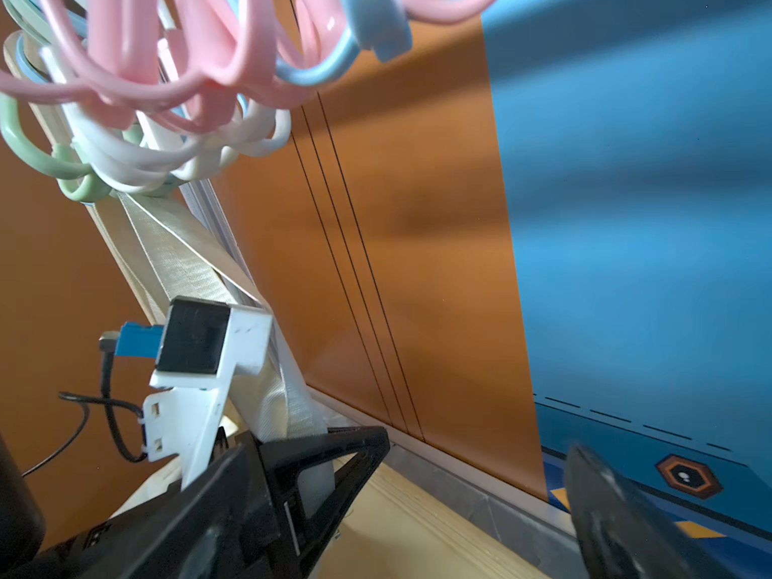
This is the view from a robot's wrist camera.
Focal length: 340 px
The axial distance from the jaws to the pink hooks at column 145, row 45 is five centimetres.
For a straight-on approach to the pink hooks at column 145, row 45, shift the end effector seven centimetres left and ten centimetres up.
